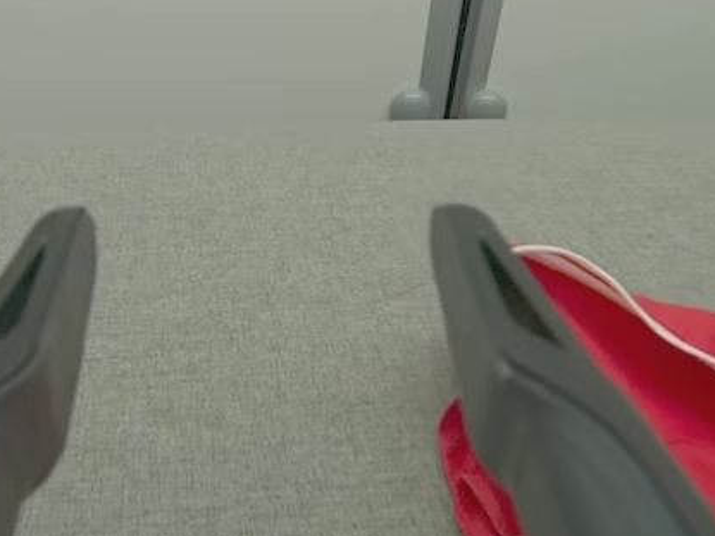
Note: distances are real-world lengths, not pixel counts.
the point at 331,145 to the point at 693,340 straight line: 22.1 centimetres.
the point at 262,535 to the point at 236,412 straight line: 4.3 centimetres.
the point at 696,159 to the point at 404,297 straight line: 20.9 centimetres.
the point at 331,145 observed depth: 42.8 centimetres.
